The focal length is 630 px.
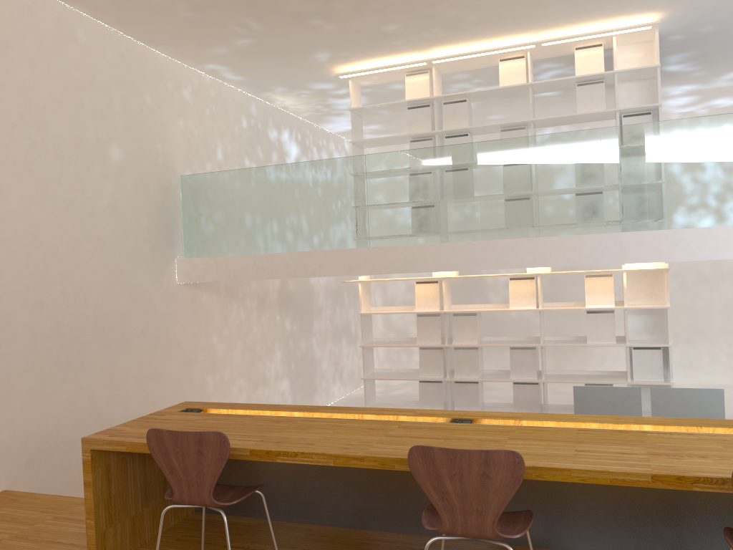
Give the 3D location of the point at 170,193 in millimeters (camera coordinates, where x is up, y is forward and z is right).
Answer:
(734, 5732, -1768)

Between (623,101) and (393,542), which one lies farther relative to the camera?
(623,101)

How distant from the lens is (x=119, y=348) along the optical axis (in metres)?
5.05

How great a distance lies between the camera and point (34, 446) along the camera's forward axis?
426cm

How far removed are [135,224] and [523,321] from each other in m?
6.50

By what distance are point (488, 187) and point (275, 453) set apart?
305 centimetres

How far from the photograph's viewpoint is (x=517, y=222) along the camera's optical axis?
4815mm

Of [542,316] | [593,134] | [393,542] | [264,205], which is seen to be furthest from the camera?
[542,316]

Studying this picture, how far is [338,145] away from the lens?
31.3ft

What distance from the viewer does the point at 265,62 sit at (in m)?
6.07

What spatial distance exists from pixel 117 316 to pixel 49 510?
1737 mm

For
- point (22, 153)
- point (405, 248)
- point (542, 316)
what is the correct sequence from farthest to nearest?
point (542, 316)
point (405, 248)
point (22, 153)

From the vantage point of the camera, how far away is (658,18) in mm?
5411

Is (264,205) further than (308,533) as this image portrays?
Yes

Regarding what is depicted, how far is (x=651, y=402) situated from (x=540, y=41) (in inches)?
126

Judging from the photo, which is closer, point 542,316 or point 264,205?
point 264,205

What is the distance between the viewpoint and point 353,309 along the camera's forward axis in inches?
387

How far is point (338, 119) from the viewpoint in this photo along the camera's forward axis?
8.55m

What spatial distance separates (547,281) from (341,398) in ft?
11.9

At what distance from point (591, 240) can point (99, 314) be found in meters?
3.71

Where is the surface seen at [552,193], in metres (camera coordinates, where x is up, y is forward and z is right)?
(0.60, 4.72, 1.38)

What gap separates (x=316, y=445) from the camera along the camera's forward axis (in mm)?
2528

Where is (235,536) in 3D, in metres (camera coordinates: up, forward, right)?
(-1.30, 3.15, -0.65)
